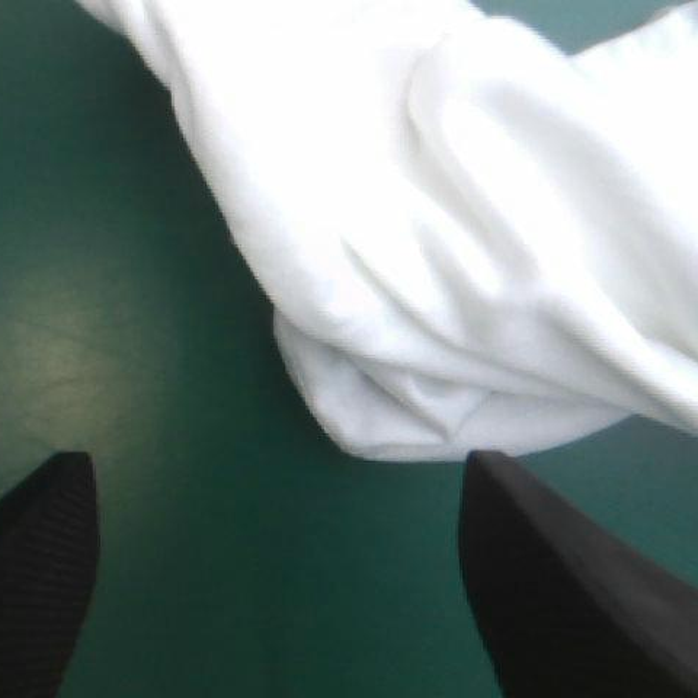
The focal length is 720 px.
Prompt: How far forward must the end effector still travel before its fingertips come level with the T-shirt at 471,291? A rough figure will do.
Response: about 22 mm

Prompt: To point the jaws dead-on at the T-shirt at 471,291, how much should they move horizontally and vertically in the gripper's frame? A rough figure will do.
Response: right 34 mm / up 29 mm

